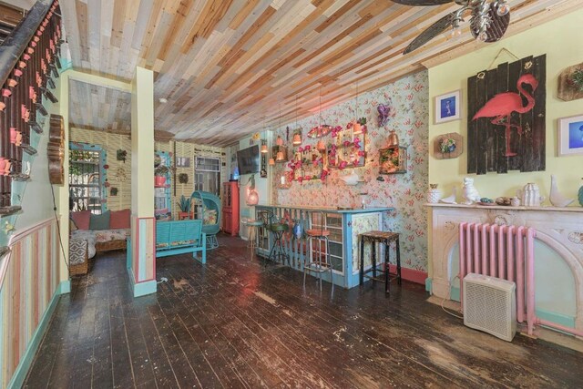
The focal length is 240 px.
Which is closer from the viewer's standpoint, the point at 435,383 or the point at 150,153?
the point at 435,383

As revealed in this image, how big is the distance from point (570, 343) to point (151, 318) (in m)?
3.86

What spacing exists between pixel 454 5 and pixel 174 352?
12.6 feet

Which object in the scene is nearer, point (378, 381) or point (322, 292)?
point (378, 381)

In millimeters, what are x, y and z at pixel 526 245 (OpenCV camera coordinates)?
(2204, 479, 2240)

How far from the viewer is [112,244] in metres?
5.34

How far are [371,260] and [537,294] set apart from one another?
69.8 inches

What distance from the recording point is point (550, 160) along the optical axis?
227 centimetres

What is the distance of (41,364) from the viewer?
72.3 inches

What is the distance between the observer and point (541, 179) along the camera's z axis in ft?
7.63

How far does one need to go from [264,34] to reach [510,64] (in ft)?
8.46

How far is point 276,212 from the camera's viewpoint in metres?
4.39

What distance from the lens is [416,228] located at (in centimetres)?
345

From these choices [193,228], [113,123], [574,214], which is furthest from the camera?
[113,123]

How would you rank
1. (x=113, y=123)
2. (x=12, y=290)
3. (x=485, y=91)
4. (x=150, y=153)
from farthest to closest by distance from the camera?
(x=113, y=123) > (x=150, y=153) > (x=485, y=91) > (x=12, y=290)

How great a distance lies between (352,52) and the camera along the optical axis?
2814 mm

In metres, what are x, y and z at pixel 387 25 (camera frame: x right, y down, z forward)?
(0.95, -1.67, 2.36)

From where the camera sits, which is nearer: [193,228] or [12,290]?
[12,290]

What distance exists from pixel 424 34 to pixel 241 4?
153cm

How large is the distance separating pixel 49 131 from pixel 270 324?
10.4 feet

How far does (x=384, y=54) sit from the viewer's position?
287 cm

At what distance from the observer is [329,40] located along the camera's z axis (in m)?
2.60

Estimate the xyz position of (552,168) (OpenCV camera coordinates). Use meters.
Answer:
(2.47, -0.24, 2.26)
